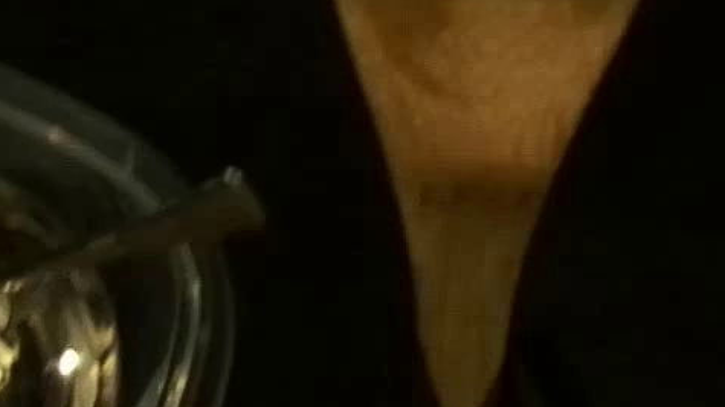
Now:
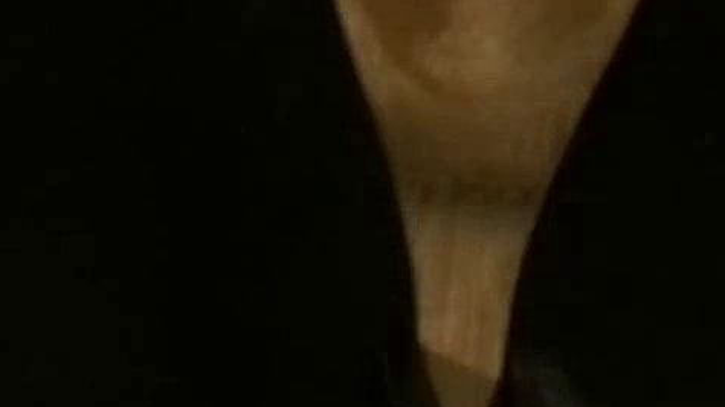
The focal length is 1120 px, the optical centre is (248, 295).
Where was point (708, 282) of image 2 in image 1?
out of view
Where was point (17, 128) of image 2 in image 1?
out of view
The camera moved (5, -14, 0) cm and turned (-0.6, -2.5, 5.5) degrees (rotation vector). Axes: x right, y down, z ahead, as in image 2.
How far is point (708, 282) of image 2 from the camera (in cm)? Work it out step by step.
In image 1: out of view, so can't triangulate
Depth ≈ 35.6 cm
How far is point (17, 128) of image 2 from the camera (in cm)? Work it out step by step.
In image 1: out of view, so can't triangulate
Depth ≈ 29.6 cm
